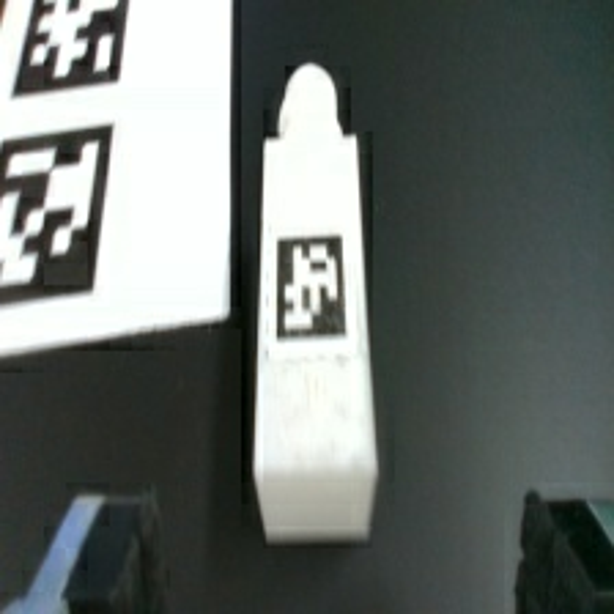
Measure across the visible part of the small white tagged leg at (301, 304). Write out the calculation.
Physical size ≈ 2.9 cm
Opposite edges: (261, 304), (363, 304)
Size in the image = 363 - 261 = 102 px
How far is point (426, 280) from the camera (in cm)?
16.1
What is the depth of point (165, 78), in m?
0.194
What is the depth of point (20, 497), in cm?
13.7
